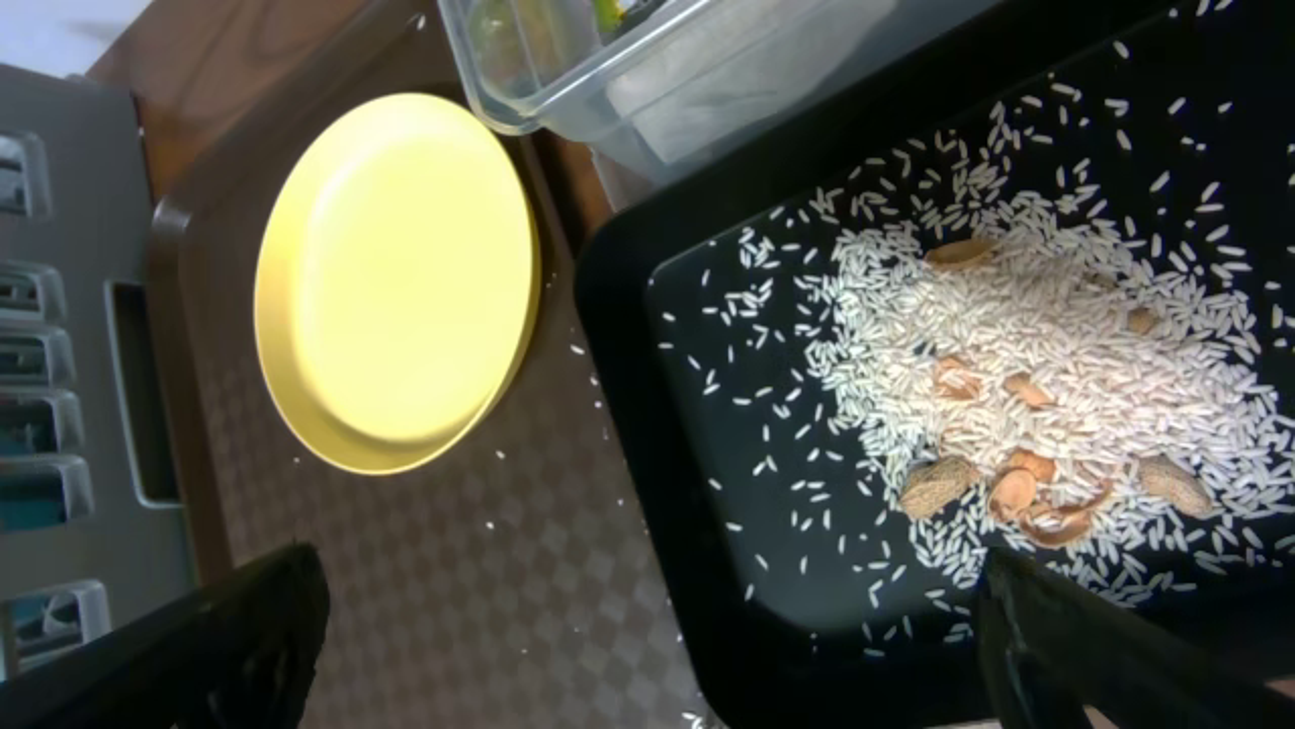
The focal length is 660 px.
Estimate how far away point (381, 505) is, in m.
0.335
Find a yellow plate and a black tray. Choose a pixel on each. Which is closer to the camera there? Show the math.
Yellow plate: at (397, 270), depth ≈ 33.2 cm
Black tray: at (790, 675), depth ≈ 23.8 cm
Compare the depths: 23.8 < 33.2
Closer: black tray
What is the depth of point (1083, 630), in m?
0.075
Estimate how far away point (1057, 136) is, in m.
0.208
